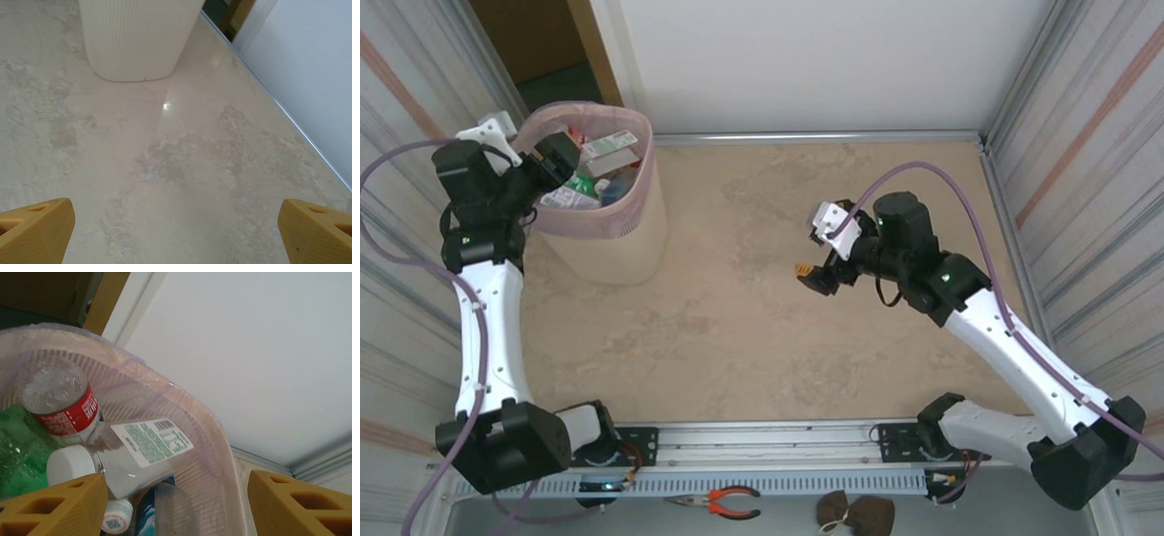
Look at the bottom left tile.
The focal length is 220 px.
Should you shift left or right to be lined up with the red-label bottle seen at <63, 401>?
Left
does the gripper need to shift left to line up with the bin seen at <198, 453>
No
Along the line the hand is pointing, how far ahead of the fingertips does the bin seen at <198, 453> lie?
0.151 meters
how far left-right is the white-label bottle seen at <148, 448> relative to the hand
Left: 0.026 meters
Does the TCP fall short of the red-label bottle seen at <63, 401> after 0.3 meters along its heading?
No
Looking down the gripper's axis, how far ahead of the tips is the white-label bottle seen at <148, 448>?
0.098 meters
